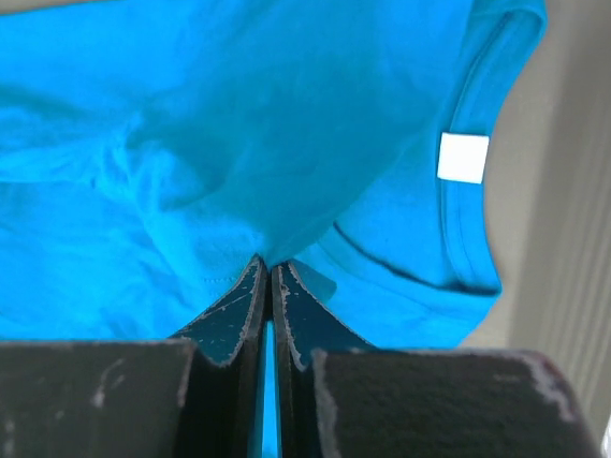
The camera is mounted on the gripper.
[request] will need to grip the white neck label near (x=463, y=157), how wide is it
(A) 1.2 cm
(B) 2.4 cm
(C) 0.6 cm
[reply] B
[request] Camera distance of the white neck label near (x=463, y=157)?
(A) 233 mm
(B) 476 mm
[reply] A
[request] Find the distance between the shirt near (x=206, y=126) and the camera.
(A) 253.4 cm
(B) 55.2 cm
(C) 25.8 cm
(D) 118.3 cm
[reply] C
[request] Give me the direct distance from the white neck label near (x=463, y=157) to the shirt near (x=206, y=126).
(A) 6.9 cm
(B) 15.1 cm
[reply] B
